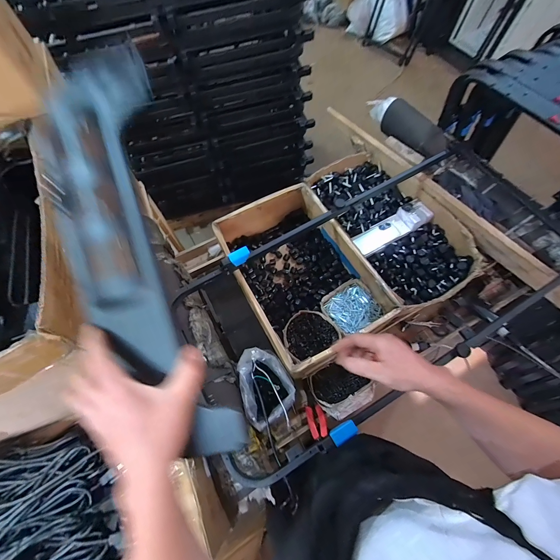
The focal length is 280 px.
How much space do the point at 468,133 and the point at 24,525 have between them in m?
1.777

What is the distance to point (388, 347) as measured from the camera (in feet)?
1.438

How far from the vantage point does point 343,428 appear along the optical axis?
0.554 m

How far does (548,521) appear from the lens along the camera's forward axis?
0.230m

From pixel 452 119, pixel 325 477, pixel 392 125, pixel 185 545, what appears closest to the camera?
pixel 185 545

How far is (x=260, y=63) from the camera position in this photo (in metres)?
1.188

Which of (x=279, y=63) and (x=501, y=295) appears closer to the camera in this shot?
(x=501, y=295)

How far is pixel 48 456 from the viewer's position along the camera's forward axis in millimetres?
516

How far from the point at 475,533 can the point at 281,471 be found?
37.3 centimetres

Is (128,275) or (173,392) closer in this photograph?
(173,392)

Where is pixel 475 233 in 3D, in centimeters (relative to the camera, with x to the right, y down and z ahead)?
(60.1, -14.1, 85.5)

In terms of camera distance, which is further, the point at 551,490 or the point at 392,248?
the point at 392,248

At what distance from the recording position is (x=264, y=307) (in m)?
0.900

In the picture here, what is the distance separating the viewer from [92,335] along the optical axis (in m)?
0.333

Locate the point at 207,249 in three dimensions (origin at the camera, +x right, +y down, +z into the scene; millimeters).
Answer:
(-278, -117, 1064)

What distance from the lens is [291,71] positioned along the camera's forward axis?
4.017 feet

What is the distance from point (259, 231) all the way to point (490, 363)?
134.0 centimetres

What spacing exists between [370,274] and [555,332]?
84.5cm

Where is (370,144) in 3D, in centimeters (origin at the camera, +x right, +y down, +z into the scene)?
(33.2, -49.3, 101.9)

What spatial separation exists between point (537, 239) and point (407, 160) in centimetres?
45.1

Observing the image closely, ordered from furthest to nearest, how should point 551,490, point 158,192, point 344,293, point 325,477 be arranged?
point 158,192
point 344,293
point 325,477
point 551,490

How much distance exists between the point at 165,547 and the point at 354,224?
0.914 metres

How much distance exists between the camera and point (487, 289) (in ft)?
3.111
